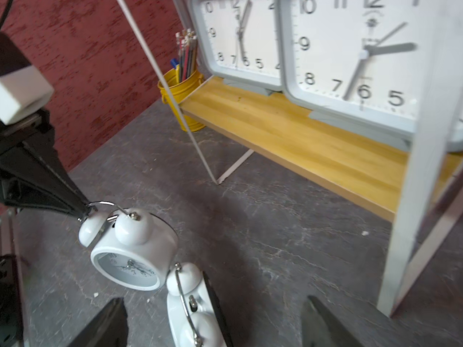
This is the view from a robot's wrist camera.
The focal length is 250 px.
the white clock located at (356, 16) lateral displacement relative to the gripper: Right: 0.097 meters.
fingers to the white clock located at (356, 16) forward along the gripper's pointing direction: 0.130 meters.
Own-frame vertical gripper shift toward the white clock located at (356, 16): Up.
